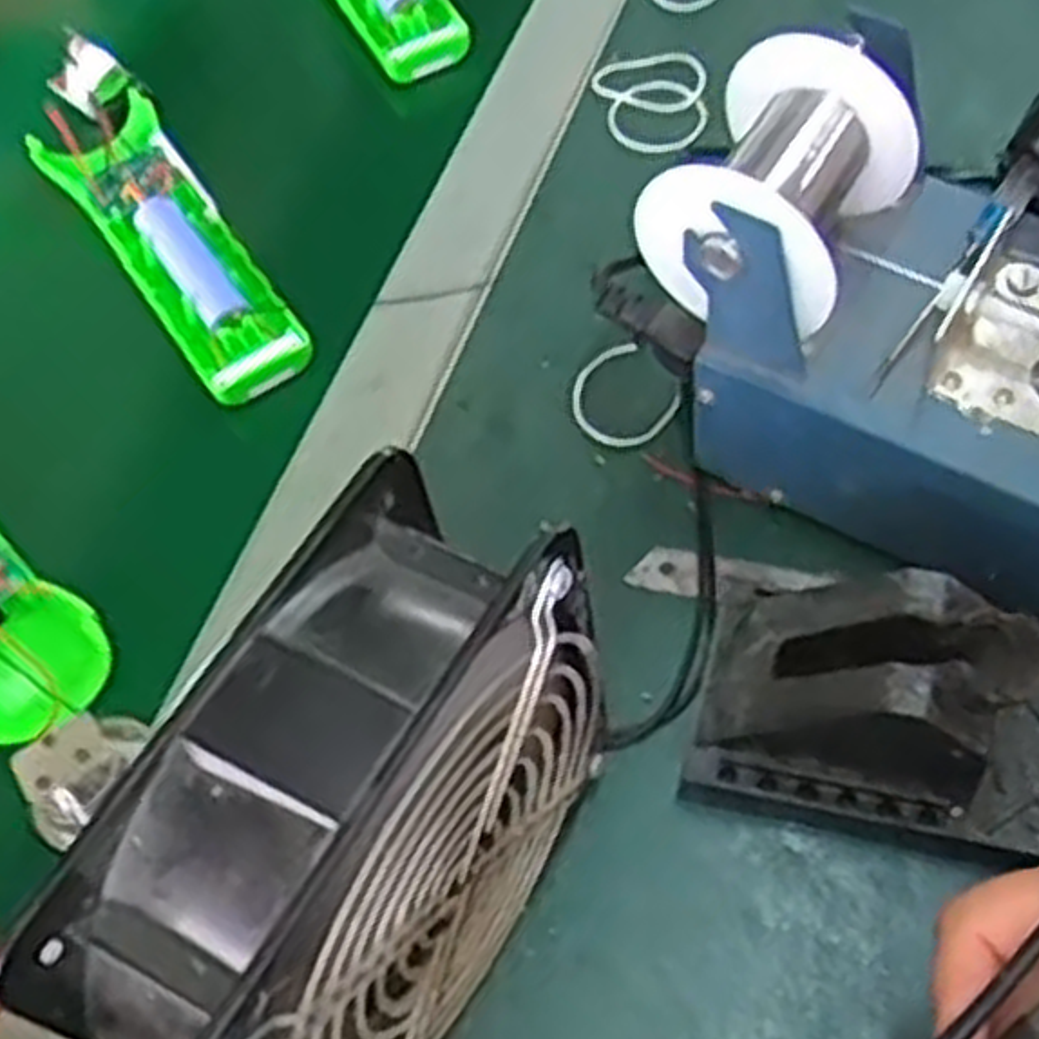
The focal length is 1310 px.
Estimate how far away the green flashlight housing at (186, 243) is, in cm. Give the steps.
Endpoints: (120, 92), (304, 368)
True size ≈ 13.4 cm
Apparent size = √((304 - 120)² + (368 - 92)²) = 332 px
Depth = focal length · true size / apparent size = 1310 · 13.4 / 332 = 52.9 cm
